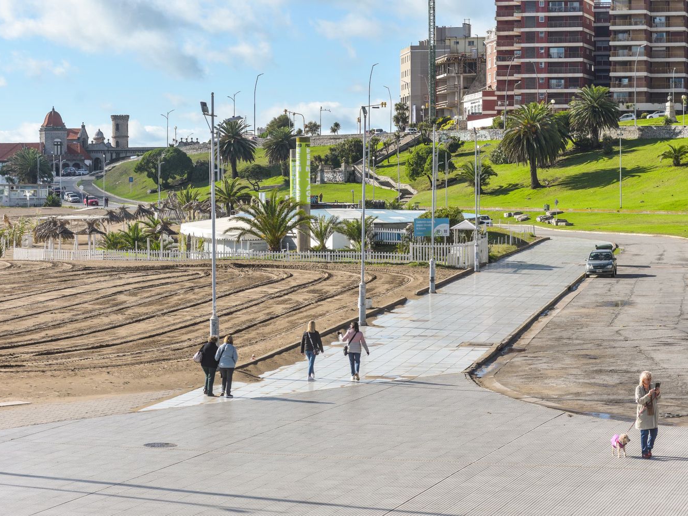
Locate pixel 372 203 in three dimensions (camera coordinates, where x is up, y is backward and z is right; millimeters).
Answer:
(5151, -79653, 2675)

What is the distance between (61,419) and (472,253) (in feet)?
112

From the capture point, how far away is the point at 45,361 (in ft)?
86.9

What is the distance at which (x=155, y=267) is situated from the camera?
53339mm

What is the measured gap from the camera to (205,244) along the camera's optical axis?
6049 centimetres

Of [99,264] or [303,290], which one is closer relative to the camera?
[303,290]

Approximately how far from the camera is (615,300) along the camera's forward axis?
37917 millimetres

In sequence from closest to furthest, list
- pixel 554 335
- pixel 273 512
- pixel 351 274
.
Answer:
pixel 273 512, pixel 554 335, pixel 351 274

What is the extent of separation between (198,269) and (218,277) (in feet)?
14.0

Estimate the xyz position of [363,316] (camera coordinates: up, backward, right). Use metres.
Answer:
(-2.26, -32.43, 0.75)

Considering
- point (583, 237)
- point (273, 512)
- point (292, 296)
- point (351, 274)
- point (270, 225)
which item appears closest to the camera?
point (273, 512)

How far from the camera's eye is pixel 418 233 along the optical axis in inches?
1989

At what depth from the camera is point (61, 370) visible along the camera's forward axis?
2507 centimetres

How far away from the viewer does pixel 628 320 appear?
3210cm

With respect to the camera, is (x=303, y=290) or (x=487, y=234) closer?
(x=303, y=290)

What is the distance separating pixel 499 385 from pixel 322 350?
17.7ft

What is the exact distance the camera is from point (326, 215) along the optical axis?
61844 millimetres

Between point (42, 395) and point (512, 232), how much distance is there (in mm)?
51447

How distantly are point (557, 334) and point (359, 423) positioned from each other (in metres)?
13.8

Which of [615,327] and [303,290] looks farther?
[303,290]

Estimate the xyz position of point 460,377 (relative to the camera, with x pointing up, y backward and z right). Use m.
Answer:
(-3.33, -23.59, 3.26)

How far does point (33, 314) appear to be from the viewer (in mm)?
35827

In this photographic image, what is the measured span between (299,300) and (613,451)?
24385 millimetres
